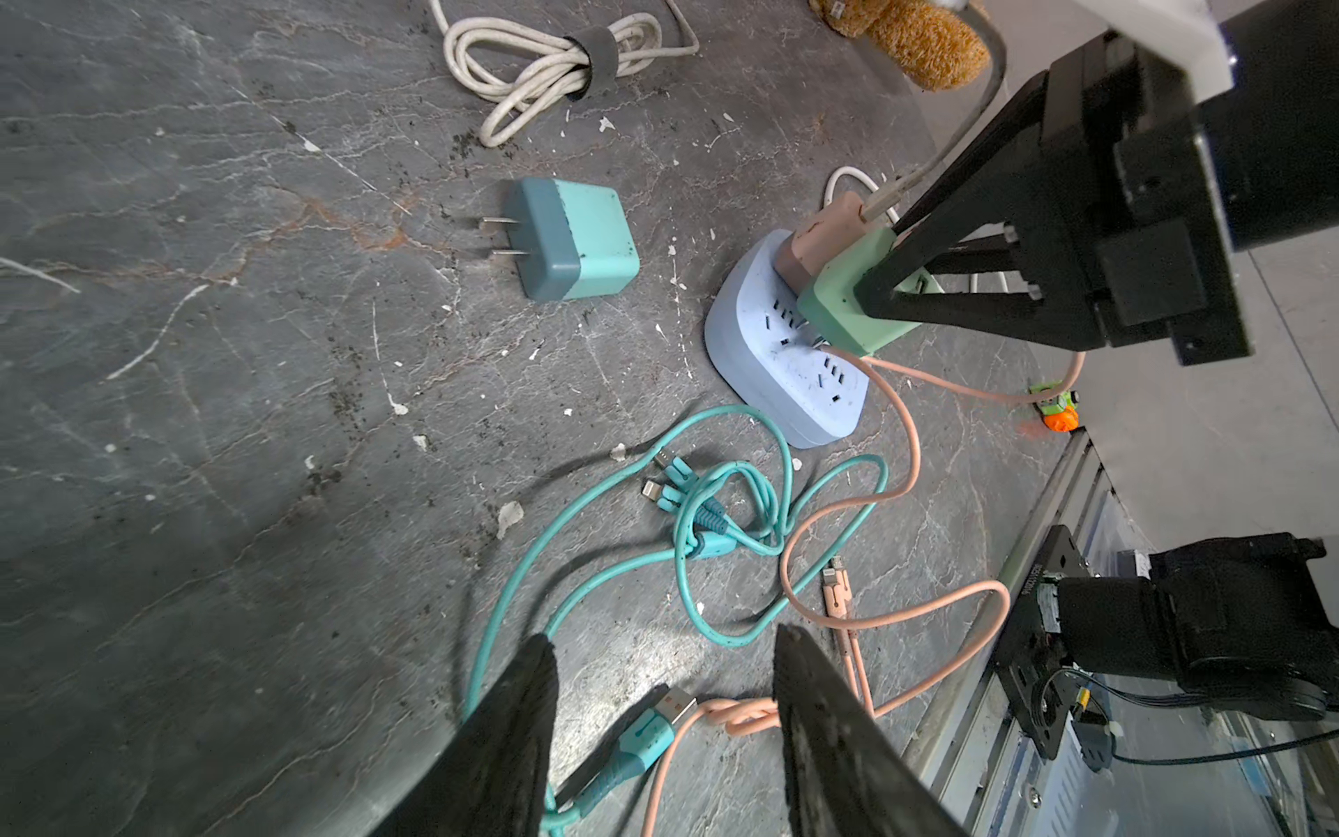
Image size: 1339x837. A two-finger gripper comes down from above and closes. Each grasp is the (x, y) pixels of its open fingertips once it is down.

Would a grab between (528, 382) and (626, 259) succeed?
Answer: No

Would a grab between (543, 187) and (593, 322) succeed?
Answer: Yes

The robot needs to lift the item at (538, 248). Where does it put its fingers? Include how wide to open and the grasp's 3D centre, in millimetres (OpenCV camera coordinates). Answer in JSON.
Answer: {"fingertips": [[507, 177], [571, 334]], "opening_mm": 69, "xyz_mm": [-54, -58, 198]}

